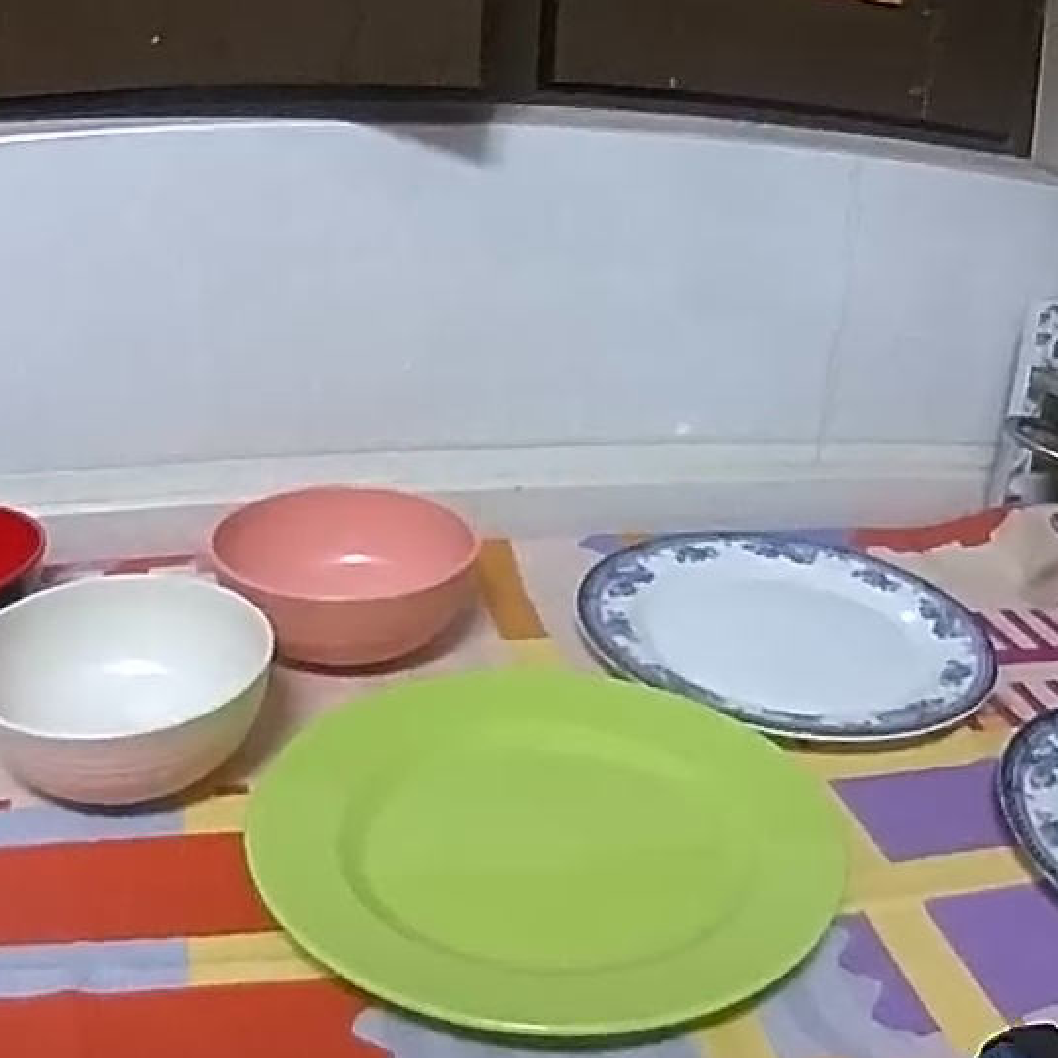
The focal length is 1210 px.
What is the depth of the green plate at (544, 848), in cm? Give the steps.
Physical size: about 21.8 cm
Edges: (265, 765), (819, 947)
Size in the image = sqrt((819 - 265)^2 + (947 - 765)^2) = 583 px
Depth = focal length * physical size / size in the image = 1210 * 21.8 / 583 = 45.2 cm
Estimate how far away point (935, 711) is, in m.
0.535
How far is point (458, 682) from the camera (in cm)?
52.7
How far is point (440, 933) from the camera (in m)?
0.402
